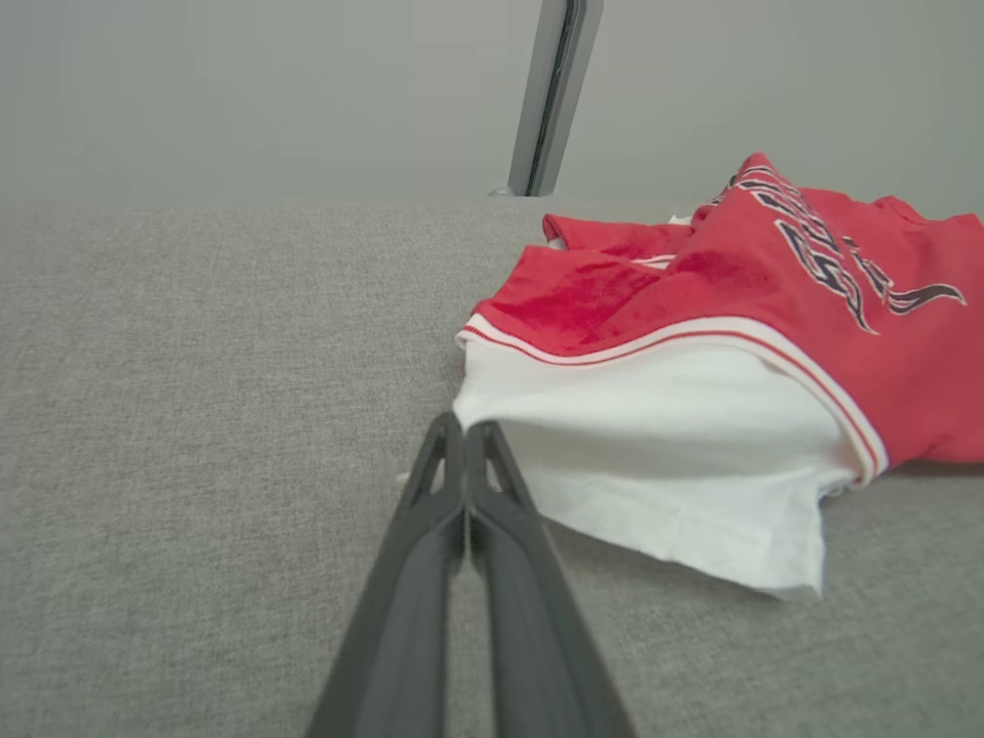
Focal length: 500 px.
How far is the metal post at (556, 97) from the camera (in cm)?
60.4
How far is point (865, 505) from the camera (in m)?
0.173
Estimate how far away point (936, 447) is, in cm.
18.1
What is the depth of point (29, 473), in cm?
14.1
